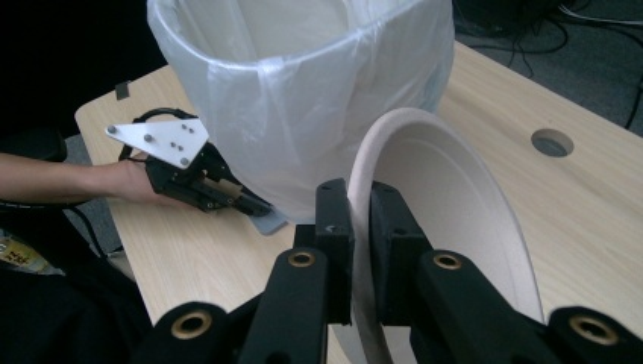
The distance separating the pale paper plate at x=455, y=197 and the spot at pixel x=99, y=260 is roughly 52.7 cm.
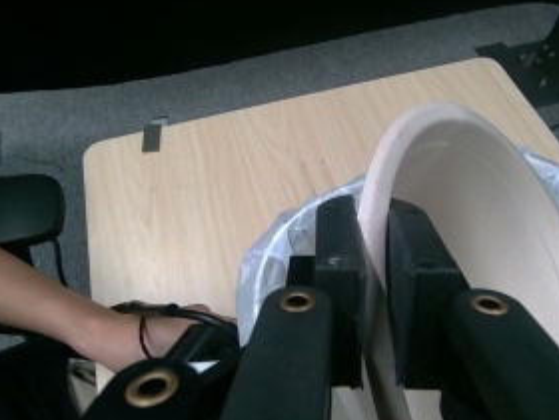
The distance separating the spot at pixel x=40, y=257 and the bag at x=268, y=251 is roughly 112.4 cm.
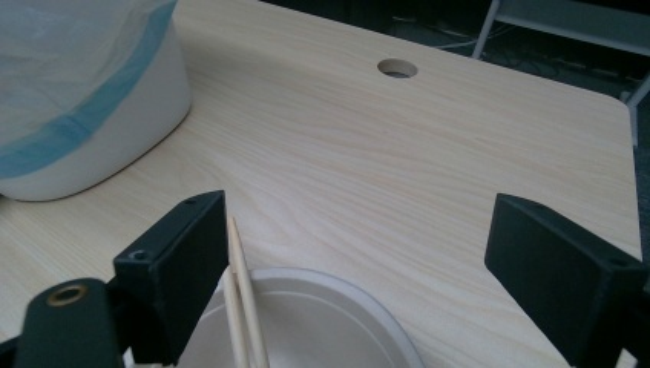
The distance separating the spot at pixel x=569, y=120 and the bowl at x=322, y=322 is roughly 34.3 cm.
